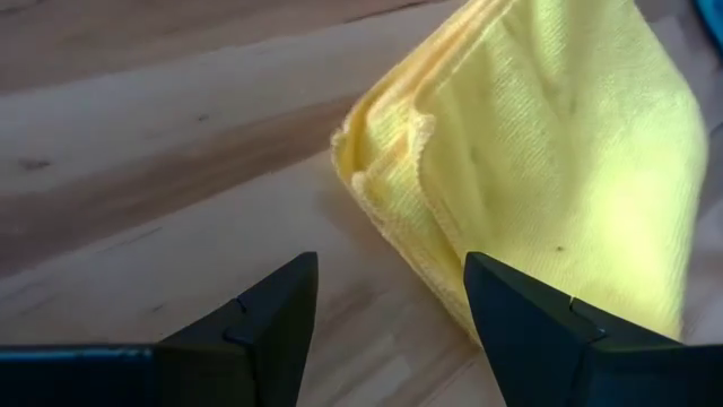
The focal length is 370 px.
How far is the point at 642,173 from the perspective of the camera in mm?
185

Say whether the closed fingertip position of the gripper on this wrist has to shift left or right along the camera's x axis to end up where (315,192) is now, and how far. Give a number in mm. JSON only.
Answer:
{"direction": "left", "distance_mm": 27}

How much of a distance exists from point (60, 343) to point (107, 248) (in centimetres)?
2.6

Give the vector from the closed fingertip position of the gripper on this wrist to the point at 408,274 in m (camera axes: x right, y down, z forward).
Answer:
(0.007, 0.007, 0.032)

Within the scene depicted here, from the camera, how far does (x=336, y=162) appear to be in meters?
0.132

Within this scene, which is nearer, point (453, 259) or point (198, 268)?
point (198, 268)

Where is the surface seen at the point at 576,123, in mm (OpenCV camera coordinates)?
(103, -40, 176)

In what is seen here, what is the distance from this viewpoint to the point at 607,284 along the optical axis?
17.0 centimetres

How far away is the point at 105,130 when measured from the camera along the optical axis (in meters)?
0.104

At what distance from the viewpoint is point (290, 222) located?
0.408 ft

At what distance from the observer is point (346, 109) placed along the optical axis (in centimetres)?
14.0

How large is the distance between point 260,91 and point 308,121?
0.76 inches

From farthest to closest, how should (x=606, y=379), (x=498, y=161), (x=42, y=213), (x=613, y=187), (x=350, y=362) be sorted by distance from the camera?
1. (x=613, y=187)
2. (x=498, y=161)
3. (x=350, y=362)
4. (x=42, y=213)
5. (x=606, y=379)

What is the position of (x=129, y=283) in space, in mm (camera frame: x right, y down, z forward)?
(-65, 21, 101)

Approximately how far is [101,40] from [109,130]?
0.027m

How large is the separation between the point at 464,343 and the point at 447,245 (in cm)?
4.4

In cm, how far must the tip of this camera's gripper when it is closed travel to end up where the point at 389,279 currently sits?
3.0

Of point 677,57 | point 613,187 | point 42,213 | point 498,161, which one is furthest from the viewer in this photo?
point 677,57

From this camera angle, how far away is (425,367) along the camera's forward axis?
5.49 inches

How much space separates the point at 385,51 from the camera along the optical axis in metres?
0.152

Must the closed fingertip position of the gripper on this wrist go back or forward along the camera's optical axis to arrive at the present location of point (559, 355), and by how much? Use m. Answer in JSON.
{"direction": "back", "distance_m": 0.045}

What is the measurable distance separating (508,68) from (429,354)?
0.124 metres

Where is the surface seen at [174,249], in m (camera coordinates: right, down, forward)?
(-0.056, 0.013, 0.107)

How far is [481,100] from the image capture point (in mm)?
152

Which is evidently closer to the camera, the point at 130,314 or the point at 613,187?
the point at 130,314

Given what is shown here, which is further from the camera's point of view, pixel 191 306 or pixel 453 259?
pixel 453 259

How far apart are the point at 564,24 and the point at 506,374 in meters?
0.162
